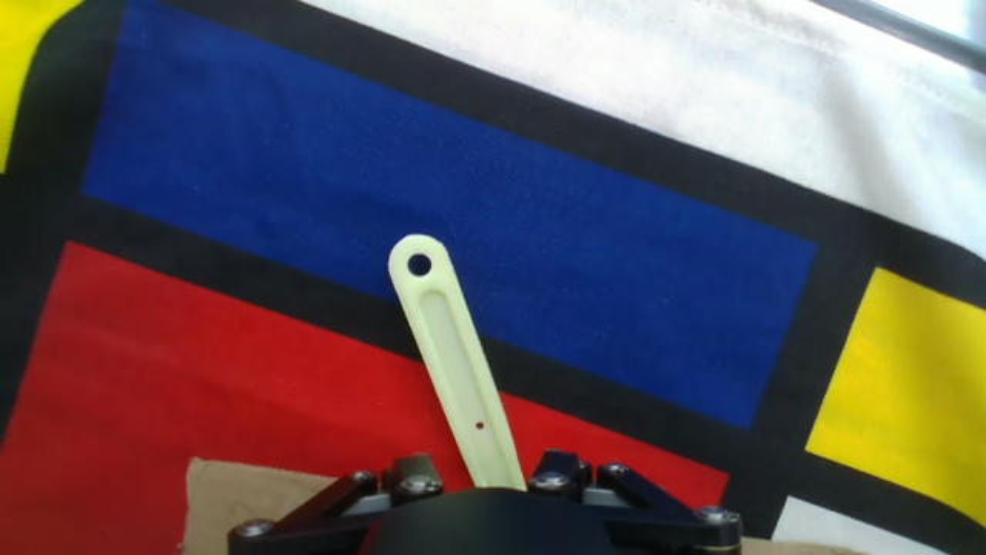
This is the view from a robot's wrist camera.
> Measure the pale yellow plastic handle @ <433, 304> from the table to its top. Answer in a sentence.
The pale yellow plastic handle @ <433, 304> stands 0.015m high.
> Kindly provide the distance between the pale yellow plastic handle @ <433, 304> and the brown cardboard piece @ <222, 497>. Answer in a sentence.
The vector from the pale yellow plastic handle @ <433, 304> to the brown cardboard piece @ <222, 497> has a length of 0.122m.
